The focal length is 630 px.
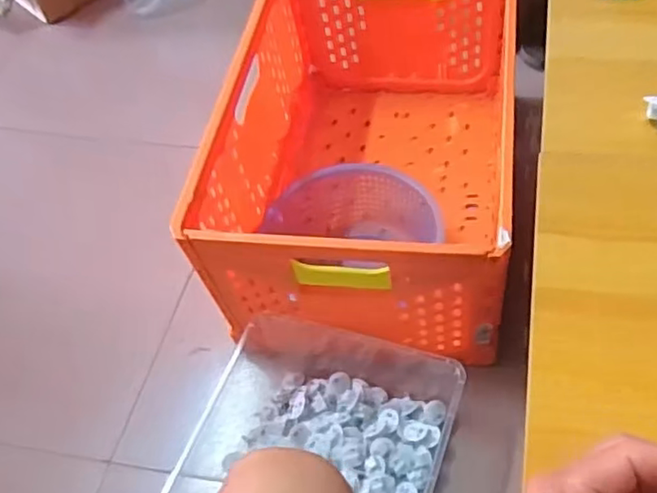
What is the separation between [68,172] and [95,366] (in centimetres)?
44.3

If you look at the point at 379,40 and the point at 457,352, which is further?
the point at 379,40

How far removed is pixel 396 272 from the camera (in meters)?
0.753

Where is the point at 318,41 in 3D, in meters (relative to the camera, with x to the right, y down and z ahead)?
(-0.011, -0.388, 1.232)

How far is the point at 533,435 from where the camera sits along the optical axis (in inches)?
14.19

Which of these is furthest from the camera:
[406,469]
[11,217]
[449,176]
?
[11,217]

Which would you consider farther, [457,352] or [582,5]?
[457,352]

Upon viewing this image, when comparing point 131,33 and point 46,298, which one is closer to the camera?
point 46,298

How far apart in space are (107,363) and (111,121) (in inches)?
22.28

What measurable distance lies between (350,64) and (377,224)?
14.61 inches

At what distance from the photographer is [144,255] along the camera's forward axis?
5.280ft

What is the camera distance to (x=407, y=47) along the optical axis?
47.31 inches

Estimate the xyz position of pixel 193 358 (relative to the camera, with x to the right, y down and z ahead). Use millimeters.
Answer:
(-210, 182, 1049)

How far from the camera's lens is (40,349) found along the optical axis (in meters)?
1.420

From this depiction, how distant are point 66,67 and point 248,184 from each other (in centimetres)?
81.4

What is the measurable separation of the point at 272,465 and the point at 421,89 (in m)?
1.007

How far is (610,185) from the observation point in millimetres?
456

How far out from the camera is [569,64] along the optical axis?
0.544 meters

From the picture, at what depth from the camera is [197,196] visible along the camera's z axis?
808 millimetres

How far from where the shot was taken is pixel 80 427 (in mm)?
1406

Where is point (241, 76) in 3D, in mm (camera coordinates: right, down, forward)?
(-118, -244, 947)

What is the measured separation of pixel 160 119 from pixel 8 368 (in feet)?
2.172

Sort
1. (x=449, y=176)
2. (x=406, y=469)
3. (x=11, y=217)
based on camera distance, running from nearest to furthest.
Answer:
(x=406, y=469), (x=449, y=176), (x=11, y=217)
